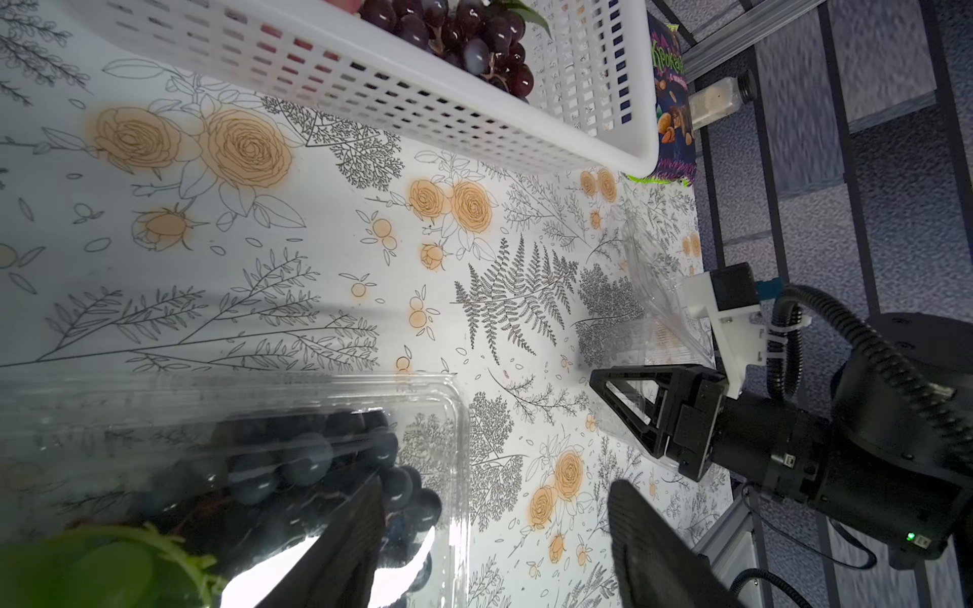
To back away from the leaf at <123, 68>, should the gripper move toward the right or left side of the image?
right
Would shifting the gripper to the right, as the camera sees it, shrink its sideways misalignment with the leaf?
no
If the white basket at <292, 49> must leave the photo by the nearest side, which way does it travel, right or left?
left
